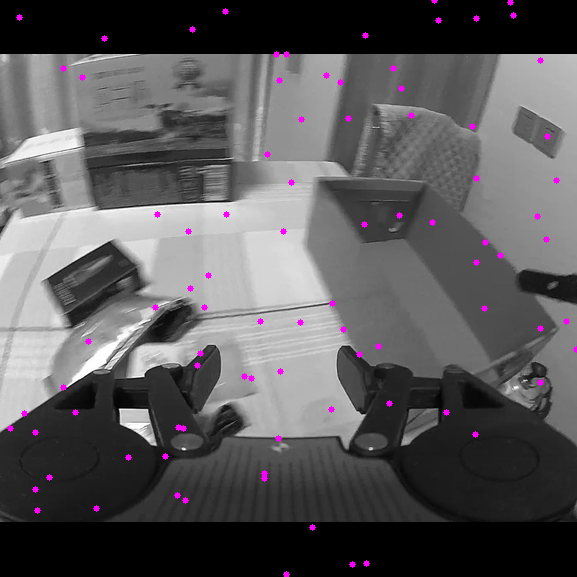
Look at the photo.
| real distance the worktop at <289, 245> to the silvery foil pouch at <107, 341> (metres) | 0.328 |
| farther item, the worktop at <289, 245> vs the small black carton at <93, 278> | worktop |
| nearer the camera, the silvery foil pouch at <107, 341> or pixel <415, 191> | silvery foil pouch at <107, 341> |
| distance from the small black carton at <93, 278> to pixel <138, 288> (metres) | 0.070 |
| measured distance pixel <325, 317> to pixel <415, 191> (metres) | 0.274 |
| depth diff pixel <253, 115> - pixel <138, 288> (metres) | 0.957 |
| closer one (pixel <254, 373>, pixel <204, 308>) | pixel <254, 373> |
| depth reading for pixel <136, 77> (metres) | 0.374 |
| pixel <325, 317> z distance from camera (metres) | 0.432 |
